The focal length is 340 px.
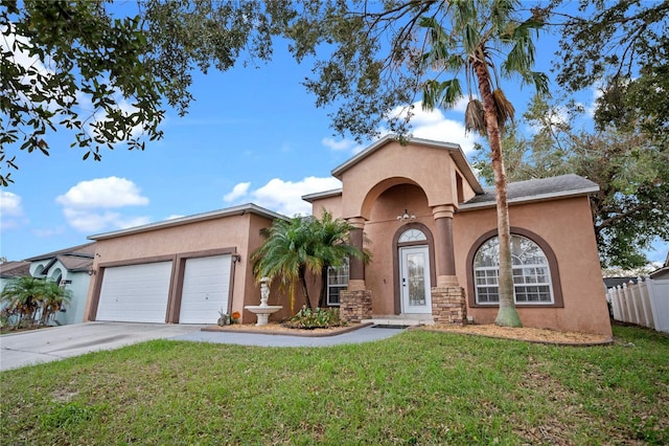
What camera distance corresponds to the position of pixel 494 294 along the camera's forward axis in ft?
34.9

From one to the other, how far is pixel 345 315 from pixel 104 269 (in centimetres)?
1178

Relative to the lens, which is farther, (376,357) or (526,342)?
(526,342)

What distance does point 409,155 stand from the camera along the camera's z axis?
11250mm

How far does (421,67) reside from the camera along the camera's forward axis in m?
7.29

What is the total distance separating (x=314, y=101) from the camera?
7059 millimetres

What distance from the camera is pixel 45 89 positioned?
2961 mm

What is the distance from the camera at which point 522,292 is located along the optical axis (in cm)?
1026

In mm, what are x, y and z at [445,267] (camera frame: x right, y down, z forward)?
(3260, 1301, 9906)

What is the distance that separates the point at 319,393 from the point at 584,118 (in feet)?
56.9

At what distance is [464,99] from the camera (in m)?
10.5

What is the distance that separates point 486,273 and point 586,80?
19.5 ft

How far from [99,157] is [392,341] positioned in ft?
19.6

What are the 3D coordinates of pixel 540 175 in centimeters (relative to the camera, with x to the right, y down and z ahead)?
(1016, -234, 1664)

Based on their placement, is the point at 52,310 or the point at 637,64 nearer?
the point at 637,64

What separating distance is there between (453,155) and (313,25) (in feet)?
21.4

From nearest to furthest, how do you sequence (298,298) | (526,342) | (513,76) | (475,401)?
(475,401) → (526,342) → (513,76) → (298,298)

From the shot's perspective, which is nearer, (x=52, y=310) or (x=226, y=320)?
(x=226, y=320)

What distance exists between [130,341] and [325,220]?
6.49 meters

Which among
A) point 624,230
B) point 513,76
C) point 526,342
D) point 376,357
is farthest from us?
point 624,230

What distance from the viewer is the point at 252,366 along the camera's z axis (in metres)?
5.78

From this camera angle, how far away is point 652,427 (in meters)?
3.83

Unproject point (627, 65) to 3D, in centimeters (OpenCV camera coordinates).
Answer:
(592, -317, 682)
